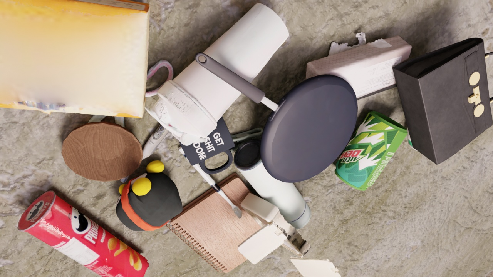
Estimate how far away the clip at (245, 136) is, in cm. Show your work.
Edges: (231, 148), (262, 132)
Real span parallel to the image plane ≈ 6.2 cm
Span in the image = √((262 − 231)² + (148 − 132)²) = 35 px
Focal length ≈ 350 px
Depth = focal length × real span / span in the image = 350 × 6.2 / 35 = 62.0 cm
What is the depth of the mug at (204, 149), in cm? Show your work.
Edges: (191, 164), (232, 138)
Real span parallel to the image plane ≈ 8.2 cm
Span in the image = √((232 − 191)² + (164 − 138)²) = 49 px
Depth = focal length × real span / span in the image = 350 × 8.2 / 49 = 58.6 cm
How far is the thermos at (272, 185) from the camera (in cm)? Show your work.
Edges: (241, 145), (304, 226)
Real span parallel to the image plane ≈ 19.6 cm
Span in the image = √((304 − 241)² + (226 − 145)²) = 103 px
Depth = focal length × real span / span in the image = 350 × 19.6 / 103 = 66.6 cm
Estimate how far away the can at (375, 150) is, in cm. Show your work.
Edges: (390, 118), (346, 184)
Real span parallel to the image plane ≈ 15.7 cm
Span in the image = √((390 − 346)² + (184 − 118)²) = 79 px
Depth = focal length × real span / span in the image = 350 × 15.7 / 79 = 69.6 cm
